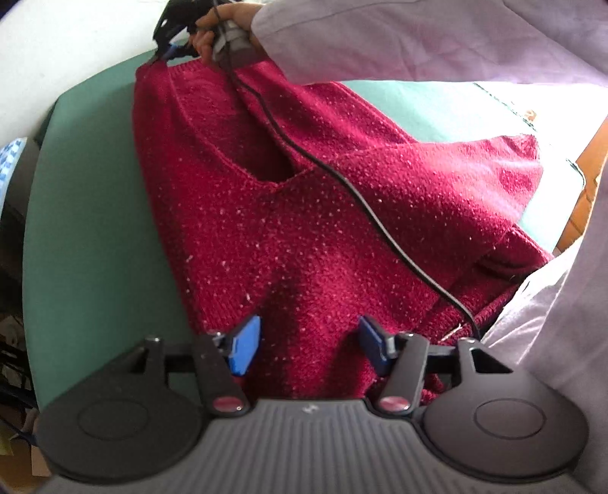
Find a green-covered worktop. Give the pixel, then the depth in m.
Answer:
(91, 197), 0.236 m

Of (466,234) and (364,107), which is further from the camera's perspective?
(364,107)

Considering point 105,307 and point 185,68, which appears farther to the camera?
point 185,68

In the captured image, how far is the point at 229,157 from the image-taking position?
0.253 m

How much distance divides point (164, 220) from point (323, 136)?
0.544 feet

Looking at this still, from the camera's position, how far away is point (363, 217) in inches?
7.35

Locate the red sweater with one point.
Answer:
[311, 213]

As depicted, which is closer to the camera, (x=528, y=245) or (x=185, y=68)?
(x=528, y=245)

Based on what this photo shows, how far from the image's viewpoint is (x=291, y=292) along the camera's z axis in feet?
0.529

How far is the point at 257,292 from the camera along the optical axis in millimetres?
166

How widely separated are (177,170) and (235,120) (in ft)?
0.332

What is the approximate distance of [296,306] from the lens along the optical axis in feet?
0.511

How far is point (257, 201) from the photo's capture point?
19.8 cm

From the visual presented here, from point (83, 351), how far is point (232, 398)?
19.7cm

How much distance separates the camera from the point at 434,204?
189mm

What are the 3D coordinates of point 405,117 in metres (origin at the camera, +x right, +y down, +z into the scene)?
(0.117, -0.174, 0.339)

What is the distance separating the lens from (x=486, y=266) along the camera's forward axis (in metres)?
0.197

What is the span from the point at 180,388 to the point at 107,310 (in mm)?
95

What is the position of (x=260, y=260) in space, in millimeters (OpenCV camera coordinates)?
(-34, 7, 175)
